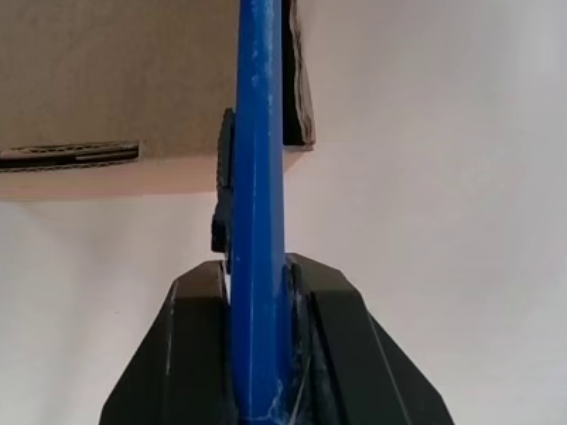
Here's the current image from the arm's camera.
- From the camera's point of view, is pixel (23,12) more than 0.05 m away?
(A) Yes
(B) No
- A
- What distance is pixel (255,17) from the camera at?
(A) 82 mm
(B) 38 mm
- A
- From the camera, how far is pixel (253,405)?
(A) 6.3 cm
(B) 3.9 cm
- A
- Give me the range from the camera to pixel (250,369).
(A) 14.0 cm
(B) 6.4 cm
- B
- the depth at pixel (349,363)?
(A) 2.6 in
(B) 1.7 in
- A
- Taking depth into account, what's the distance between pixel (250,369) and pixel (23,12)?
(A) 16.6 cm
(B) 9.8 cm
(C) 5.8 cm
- B
